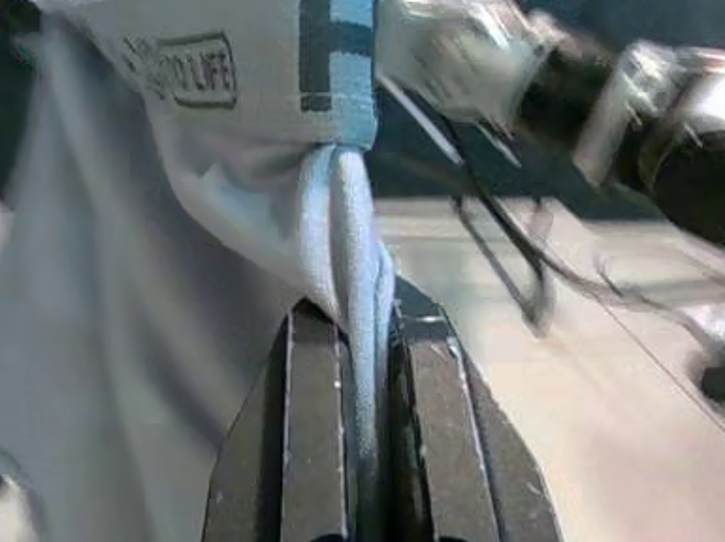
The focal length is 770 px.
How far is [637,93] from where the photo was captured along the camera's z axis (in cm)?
39.3

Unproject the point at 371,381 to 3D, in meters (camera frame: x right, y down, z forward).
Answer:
(0.001, 0.012, 0.082)

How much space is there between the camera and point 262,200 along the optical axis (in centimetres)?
11.0

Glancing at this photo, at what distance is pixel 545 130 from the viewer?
42.5 centimetres

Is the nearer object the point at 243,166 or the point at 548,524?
the point at 548,524

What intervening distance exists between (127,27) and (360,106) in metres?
0.053

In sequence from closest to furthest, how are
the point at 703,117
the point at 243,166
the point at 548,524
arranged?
the point at 548,524, the point at 243,166, the point at 703,117

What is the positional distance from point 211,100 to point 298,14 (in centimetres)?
2.6

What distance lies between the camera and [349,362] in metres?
0.082

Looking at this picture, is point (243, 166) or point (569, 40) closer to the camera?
point (243, 166)

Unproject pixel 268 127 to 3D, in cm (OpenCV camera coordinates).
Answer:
(-1.4, -2.1, 11.0)

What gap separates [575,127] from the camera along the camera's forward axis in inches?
16.33

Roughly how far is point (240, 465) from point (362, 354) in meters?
0.018

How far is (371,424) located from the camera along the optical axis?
7.9cm

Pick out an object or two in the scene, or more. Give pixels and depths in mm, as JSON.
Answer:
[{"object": "cloth", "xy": [338, 232], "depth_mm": 95}]

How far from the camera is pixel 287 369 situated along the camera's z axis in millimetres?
80

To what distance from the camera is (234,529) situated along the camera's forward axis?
6.8cm
